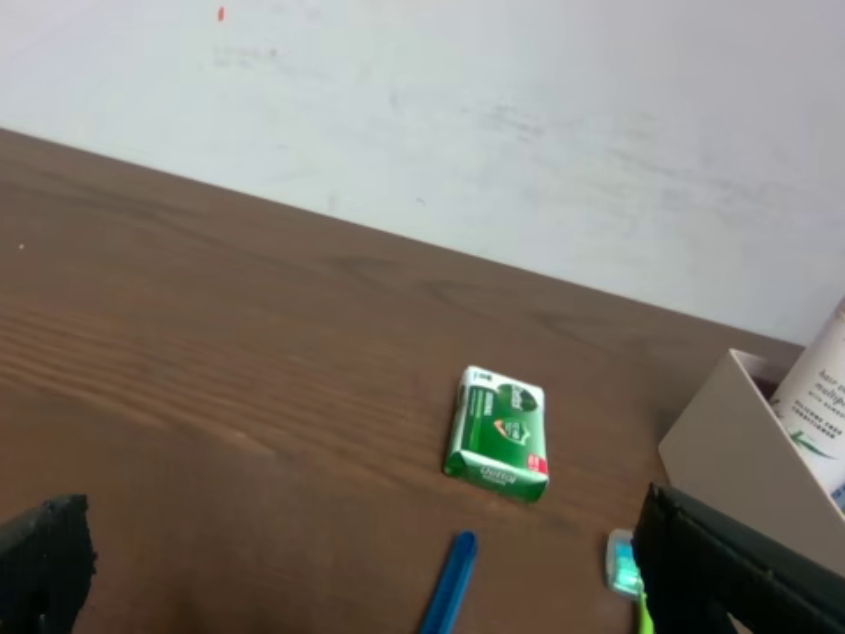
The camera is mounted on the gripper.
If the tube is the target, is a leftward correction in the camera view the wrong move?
Yes.

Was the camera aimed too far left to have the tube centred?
Yes.

